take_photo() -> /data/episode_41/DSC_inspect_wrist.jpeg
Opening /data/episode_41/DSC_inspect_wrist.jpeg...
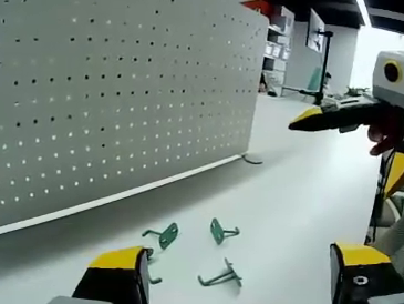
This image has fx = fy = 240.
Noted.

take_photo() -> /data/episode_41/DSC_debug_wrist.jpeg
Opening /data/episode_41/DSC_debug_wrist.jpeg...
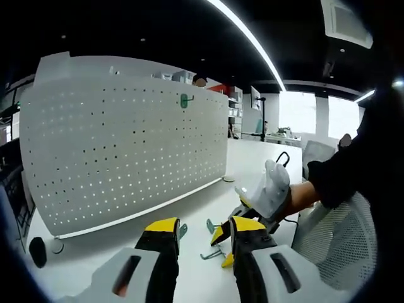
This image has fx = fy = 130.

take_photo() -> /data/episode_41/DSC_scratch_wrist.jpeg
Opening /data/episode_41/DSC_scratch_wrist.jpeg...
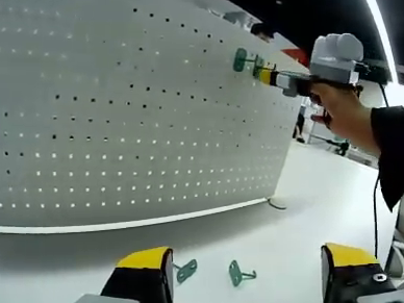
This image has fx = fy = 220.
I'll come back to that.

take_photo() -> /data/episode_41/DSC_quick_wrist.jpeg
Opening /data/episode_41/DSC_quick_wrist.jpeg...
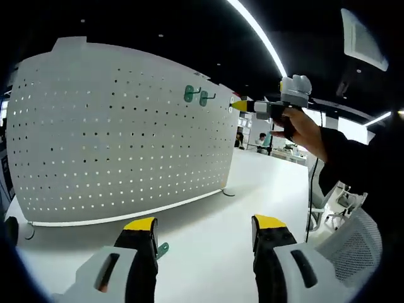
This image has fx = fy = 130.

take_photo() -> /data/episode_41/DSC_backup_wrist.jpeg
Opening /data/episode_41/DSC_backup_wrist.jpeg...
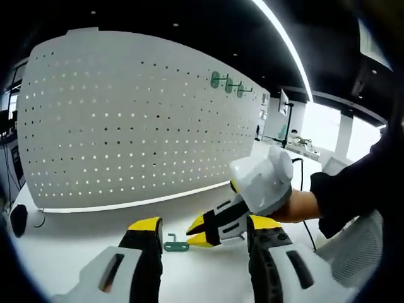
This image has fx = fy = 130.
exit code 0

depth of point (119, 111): 196 mm
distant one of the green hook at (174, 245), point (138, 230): the green hook at (174, 245)
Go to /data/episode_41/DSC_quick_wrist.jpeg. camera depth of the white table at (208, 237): 265 mm
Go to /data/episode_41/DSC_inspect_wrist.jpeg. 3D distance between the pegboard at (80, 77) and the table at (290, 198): 424 mm
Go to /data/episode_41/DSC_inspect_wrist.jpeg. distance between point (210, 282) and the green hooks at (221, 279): 17 mm
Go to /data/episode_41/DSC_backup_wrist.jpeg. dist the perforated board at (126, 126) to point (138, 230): 196 mm
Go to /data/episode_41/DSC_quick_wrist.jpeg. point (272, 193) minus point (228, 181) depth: -100 mm
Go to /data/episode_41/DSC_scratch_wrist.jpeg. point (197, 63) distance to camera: 328 mm
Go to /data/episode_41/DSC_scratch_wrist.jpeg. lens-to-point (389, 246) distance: 367 mm
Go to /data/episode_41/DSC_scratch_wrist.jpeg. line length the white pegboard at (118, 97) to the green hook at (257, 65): 265 mm
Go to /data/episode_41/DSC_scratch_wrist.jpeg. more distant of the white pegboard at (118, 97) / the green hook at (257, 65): the green hook
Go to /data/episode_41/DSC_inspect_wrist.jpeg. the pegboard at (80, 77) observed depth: 275 mm
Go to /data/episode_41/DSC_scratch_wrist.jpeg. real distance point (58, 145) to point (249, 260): 335 mm
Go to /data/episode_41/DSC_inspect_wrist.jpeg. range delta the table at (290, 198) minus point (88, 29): 184 mm
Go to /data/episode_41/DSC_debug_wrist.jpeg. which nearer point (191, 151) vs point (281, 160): point (191, 151)
